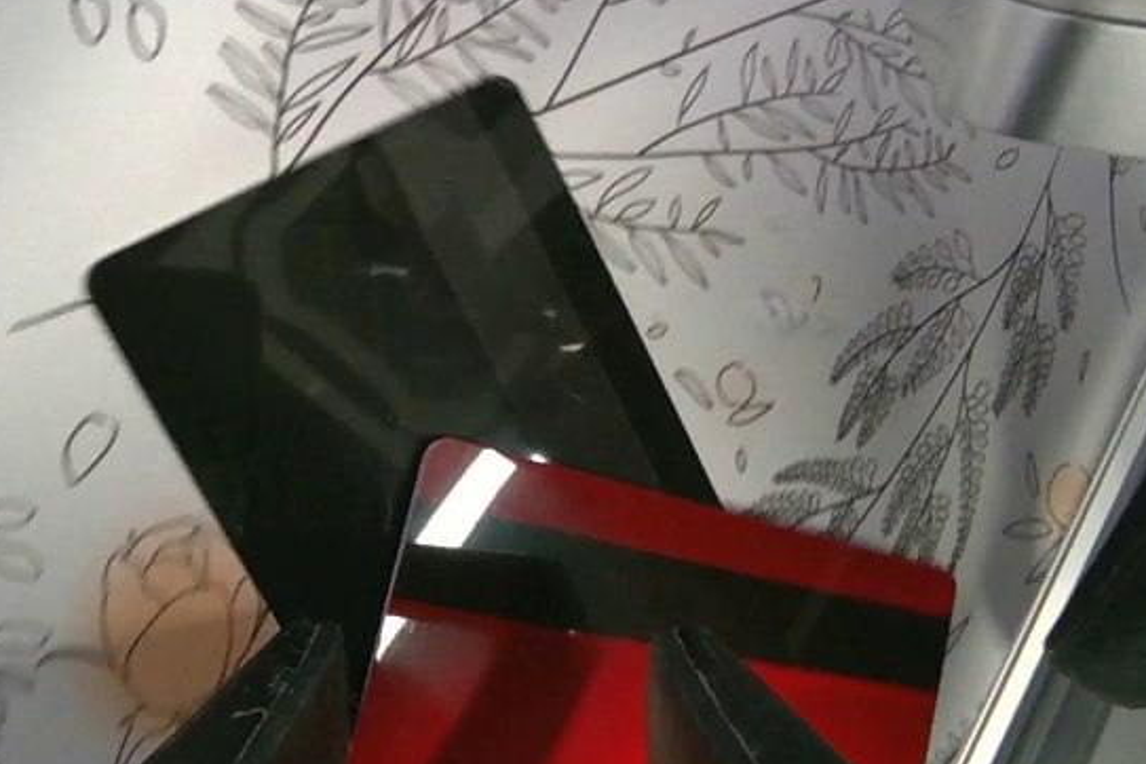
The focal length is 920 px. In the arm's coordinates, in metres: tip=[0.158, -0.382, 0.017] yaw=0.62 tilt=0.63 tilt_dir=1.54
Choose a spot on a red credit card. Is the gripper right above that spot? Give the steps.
Red credit card: pixel (556, 562)
Going straight down, the gripper lands at: (470, 652)
Gap right in the picture: about 0.011 m
Gap up in the picture: about 0.010 m
Picture right, in the arm's axes = (cos(yaw), sin(yaw)) = (cos(0.62), sin(0.62)) = (0.814, 0.581)
Picture up, in the arm's axes = (-sin(yaw), cos(yaw)) = (-0.581, 0.814)
Move = gap right * picture right + gap up * picture up = 0.011 * (0.814, 0.581) + 0.010 * (-0.581, 0.814) = (0.003, 0.015) m
New position = tip + move = (0.158, -0.382) + (0.003, 0.015) = (0.161, -0.367) m
Length of the move = sqrt(0.003^2 + 0.015^2) = 0.015 m
Lined up (within 0.02 m)? 0.015 < 0.02, so yes
